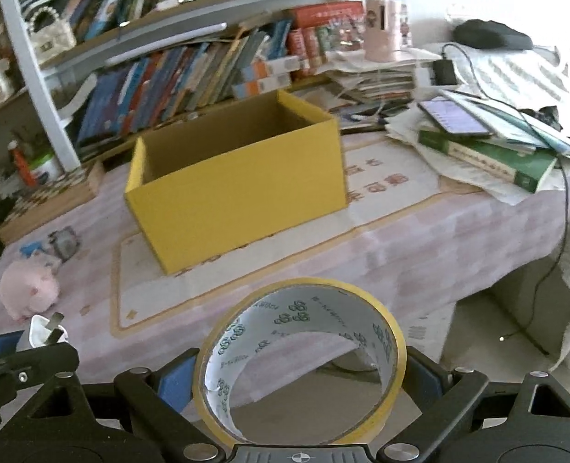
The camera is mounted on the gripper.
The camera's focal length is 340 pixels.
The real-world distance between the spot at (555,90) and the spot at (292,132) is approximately 1455 millimetres.
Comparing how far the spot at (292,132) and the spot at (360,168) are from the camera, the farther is the spot at (360,168).
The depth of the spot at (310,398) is 943 millimetres.
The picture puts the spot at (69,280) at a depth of 434 millimetres.
